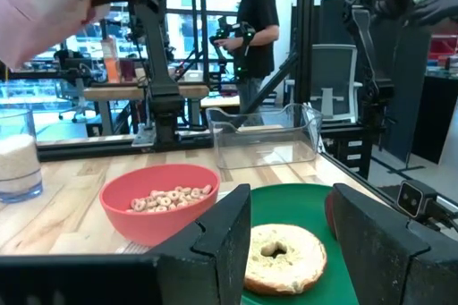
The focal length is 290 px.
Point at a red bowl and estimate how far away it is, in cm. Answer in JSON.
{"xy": [147, 228], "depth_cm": 32.8}
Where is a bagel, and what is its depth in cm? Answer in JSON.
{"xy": [284, 275], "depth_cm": 29.1}
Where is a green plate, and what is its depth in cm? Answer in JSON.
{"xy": [285, 203], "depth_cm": 44.9}
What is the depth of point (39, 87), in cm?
342.7
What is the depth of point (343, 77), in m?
2.502
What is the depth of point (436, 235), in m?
0.065
